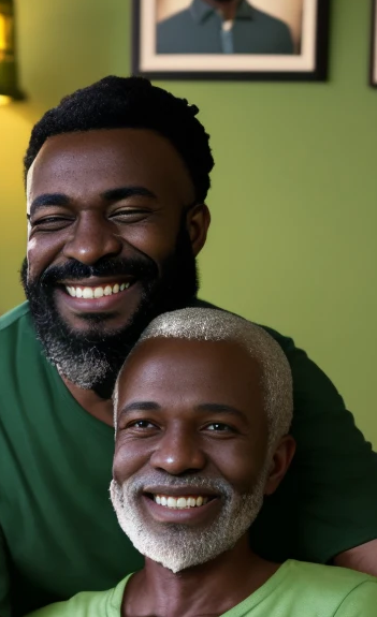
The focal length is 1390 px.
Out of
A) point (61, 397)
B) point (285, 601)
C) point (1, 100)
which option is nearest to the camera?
point (285, 601)

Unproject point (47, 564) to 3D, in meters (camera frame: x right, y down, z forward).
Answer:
(-0.19, 0.34, 1.82)

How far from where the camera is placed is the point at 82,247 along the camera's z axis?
5.64 ft

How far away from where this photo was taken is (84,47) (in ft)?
12.6

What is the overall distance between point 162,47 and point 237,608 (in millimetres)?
2456

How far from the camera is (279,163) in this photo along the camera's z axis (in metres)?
3.78

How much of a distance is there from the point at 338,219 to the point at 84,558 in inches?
82.1

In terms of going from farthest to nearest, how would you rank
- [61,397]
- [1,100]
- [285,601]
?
1. [1,100]
2. [61,397]
3. [285,601]

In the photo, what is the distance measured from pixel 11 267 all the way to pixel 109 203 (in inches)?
84.7

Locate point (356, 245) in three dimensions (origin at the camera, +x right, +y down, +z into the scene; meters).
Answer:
(0.45, -0.17, 3.75)

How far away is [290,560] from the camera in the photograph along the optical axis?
1.65 metres

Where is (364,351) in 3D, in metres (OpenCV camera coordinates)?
(0.47, 0.12, 3.75)

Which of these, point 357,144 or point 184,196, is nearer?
point 184,196

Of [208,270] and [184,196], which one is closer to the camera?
[184,196]

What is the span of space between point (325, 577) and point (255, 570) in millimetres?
86

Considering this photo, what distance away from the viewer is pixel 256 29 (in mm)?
3769

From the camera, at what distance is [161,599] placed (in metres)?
1.63

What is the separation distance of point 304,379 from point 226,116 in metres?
2.02

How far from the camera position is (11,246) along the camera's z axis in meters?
3.88

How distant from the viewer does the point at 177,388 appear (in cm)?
160

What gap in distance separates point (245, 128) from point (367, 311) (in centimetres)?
59

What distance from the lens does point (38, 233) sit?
1789mm

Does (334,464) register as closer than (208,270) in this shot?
Yes
